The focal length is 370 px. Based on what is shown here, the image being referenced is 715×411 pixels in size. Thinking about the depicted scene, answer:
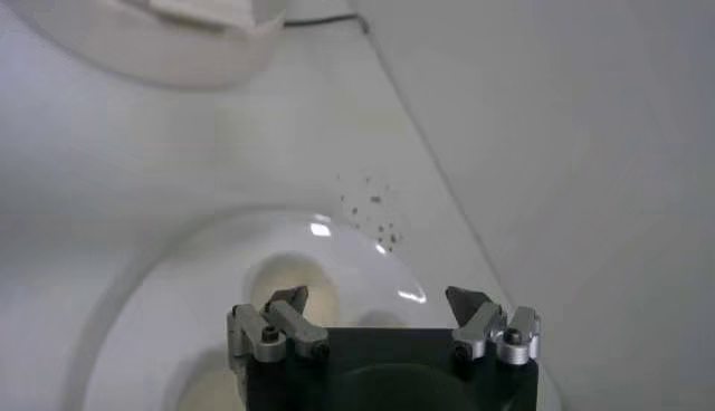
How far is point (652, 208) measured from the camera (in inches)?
14.65

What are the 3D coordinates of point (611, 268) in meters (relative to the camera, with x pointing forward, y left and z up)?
(0.410, -0.283, -0.069)

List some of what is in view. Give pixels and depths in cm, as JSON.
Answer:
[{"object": "baozi", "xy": [285, 279], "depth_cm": 35.4}]

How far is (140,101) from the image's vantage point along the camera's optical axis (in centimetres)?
37.4

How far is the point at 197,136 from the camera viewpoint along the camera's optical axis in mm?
388

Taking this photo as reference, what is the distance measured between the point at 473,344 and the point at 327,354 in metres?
0.058

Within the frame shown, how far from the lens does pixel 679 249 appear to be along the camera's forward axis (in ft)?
1.182

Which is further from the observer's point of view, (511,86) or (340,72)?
(340,72)

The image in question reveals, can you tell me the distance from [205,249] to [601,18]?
0.461 meters

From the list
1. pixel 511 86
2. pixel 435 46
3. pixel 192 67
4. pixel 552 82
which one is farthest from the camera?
pixel 435 46

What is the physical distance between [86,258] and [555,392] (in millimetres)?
547

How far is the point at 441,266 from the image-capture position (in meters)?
0.481

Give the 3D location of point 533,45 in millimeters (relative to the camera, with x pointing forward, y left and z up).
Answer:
(441, -209, 197)

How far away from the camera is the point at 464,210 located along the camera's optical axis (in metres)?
0.556

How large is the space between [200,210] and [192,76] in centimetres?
14.6

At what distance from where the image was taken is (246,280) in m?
0.334

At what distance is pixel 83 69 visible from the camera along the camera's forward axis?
1.175 feet

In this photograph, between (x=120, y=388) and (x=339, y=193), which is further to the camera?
(x=339, y=193)
